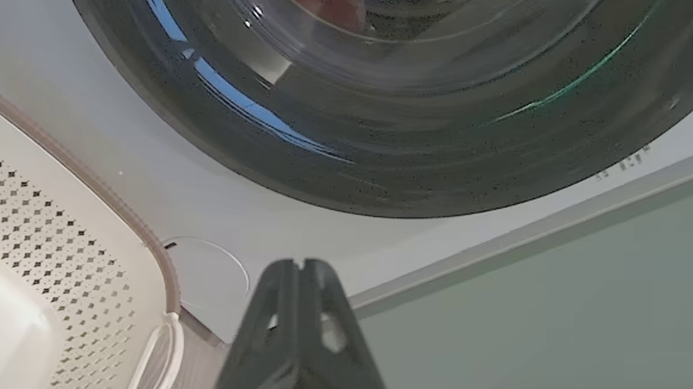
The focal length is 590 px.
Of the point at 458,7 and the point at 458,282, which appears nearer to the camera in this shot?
the point at 458,7

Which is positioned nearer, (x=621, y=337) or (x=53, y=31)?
(x=53, y=31)

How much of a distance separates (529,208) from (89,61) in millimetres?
389

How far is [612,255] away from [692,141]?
0.436 ft

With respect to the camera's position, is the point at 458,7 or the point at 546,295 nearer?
the point at 458,7

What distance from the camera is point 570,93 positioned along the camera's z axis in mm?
423

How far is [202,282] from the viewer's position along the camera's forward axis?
635mm

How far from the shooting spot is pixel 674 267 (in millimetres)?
539

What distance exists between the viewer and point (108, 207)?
49.1cm

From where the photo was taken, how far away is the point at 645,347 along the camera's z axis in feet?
2.019

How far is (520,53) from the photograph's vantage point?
1.435 ft

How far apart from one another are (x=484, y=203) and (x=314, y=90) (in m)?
0.160

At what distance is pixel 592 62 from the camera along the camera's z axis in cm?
41.4

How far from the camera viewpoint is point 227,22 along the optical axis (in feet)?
1.424

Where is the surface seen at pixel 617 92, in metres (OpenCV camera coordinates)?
(0.186, -0.071, 0.416)

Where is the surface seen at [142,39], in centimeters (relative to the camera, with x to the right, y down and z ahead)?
(-14.8, -11.3, 42.1)

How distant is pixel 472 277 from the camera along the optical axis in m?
0.585

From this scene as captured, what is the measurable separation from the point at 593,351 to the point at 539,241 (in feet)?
0.565

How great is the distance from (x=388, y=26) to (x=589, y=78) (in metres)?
0.147

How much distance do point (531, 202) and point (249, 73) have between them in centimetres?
25.7

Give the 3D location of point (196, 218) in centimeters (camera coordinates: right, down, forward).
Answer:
(-14.8, 2.4, 57.5)
